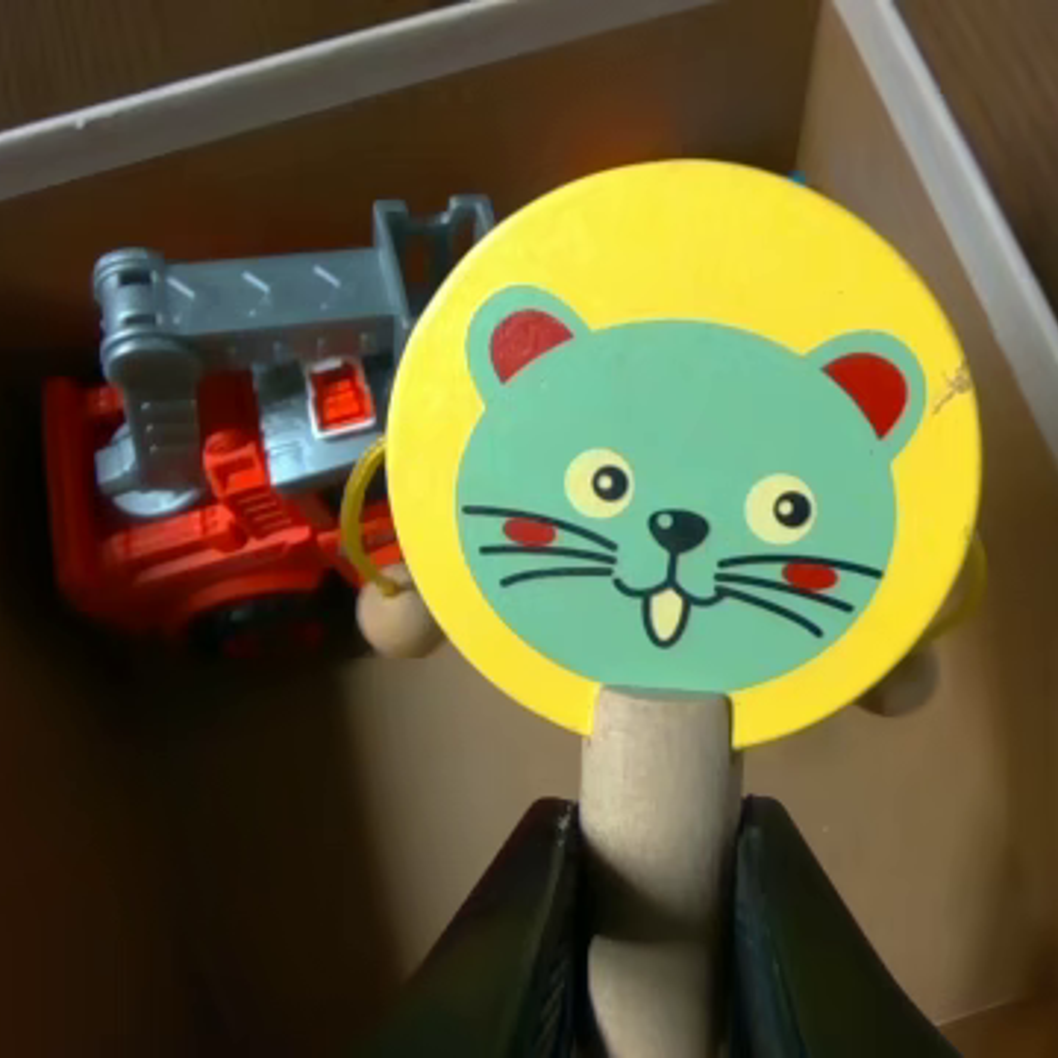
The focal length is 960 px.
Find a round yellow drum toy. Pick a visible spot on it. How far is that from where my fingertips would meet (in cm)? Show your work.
Where the fingertips would meet: at (647, 875), depth ~ 9.5 cm
Round yellow drum toy: at (680, 468), depth ~ 8.5 cm
Ahead = object depth - fingertip depth = 8.5 - 9.5 = -1.0 cm
Right of the fingertips ~ 0.3 cm
Down from the fingertips ~ -4.0 cm
Distance = sqrt(ahead**2 + right**2 + down**2) = sqrt((-1.0)**2 + 0.3**2 + (-4.0)**2) = 4.1 cm
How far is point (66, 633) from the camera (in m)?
0.196
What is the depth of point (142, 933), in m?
0.194
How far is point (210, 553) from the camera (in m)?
0.180
